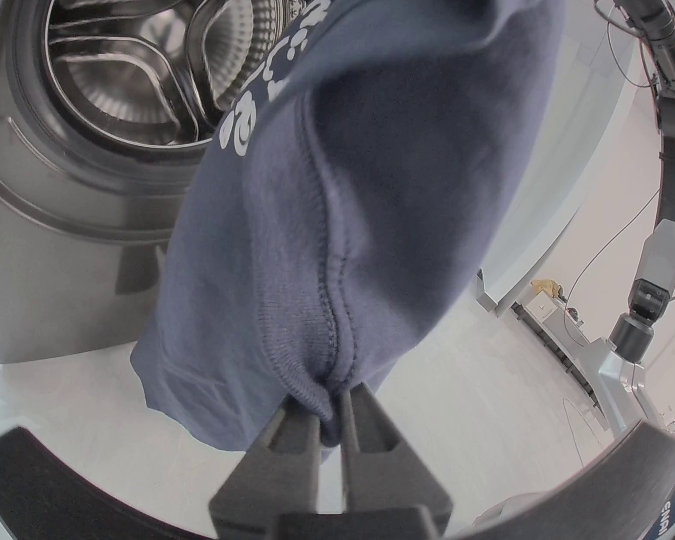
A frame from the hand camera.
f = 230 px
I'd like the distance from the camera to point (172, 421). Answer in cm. About 26.2 centimeters.
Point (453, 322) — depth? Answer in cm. About 108.8 centimeters.
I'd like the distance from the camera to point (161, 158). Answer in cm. About 18.7 centimeters.
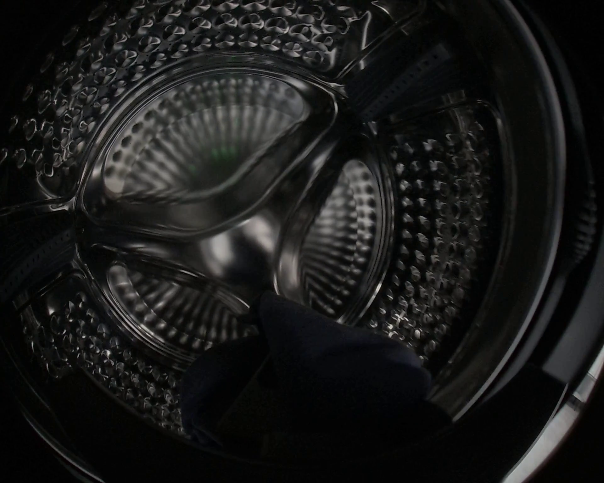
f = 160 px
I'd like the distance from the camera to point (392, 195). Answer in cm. About 25.0 centimeters.
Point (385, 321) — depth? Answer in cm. About 24.8 centimeters.
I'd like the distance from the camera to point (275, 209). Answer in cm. About 18.1 centimeters.
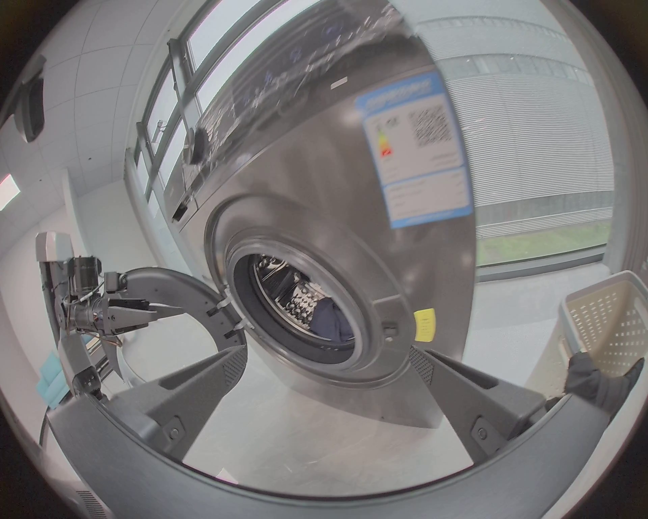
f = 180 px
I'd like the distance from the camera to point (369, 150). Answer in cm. About 12.3 centimeters.
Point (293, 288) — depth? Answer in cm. About 68.2 centimeters.
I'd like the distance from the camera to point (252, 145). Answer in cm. About 16.3 centimeters.
